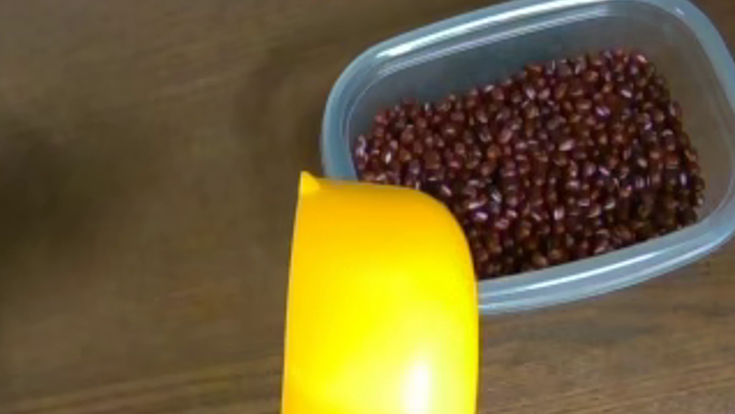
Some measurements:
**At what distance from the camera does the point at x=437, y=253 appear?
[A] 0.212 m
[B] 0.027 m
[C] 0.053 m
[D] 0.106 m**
[D]

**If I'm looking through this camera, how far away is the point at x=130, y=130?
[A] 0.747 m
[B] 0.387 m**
[B]

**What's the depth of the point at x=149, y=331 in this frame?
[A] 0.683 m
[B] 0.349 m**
[B]

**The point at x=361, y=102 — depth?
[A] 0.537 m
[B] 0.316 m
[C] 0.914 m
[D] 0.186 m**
[B]

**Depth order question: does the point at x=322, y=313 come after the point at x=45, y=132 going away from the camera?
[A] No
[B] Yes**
[A]

